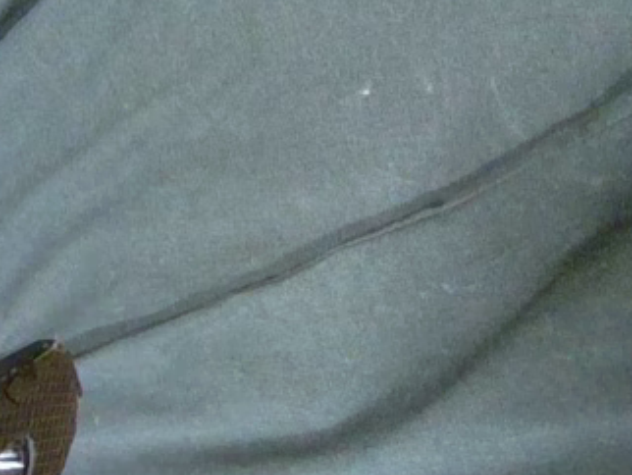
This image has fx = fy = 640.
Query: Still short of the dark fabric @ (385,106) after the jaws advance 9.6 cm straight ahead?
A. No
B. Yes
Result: B
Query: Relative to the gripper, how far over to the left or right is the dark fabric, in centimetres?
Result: Right 0.4 cm
